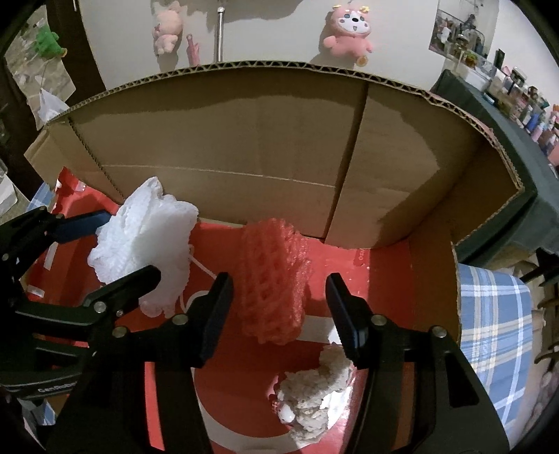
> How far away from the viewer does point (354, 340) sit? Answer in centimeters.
6.9 centimeters.
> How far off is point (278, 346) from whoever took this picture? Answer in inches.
5.6 inches.
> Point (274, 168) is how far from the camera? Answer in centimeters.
12.2 centimeters.
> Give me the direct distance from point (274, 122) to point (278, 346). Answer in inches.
5.8 inches.
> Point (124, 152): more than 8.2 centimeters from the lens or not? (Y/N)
Y.
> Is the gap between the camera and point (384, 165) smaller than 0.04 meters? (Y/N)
N.
